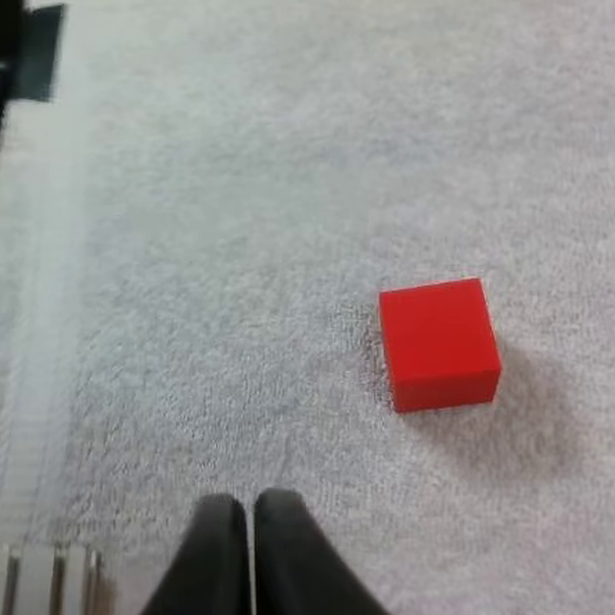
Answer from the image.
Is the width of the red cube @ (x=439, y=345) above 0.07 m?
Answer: Nope
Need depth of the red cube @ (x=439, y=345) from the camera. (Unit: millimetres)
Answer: Looks like 309 mm.
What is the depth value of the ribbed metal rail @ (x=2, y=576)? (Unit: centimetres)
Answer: Somewhere near 33 cm.
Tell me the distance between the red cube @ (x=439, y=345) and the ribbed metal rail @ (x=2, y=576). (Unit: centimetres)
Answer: Approximately 19 cm.
